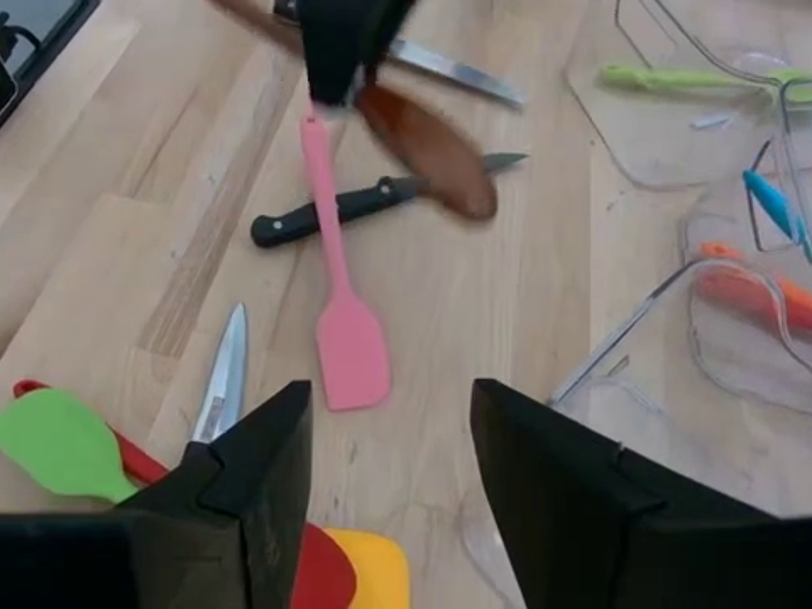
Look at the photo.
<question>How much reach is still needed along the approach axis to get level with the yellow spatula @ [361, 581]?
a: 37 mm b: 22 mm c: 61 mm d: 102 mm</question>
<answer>d</answer>
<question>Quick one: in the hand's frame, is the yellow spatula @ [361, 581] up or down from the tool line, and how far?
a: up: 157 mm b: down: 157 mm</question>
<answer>b</answer>
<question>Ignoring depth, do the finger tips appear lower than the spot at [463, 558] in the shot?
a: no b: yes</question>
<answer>a</answer>
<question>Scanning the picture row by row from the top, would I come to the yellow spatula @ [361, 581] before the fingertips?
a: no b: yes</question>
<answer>a</answer>
